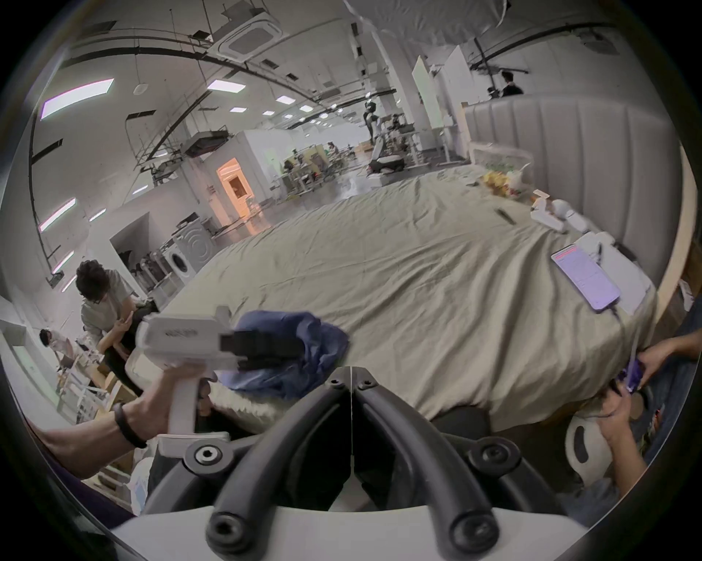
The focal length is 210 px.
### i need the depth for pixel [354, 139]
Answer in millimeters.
It's 6004 mm away.

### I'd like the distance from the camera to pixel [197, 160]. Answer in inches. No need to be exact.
Close to 218 in.

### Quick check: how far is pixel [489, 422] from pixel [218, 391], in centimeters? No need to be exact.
Around 47 cm, point to point.

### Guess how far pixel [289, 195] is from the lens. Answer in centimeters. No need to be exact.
590 cm or so.

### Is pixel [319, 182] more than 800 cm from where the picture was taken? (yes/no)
no

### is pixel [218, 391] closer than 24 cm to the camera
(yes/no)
no

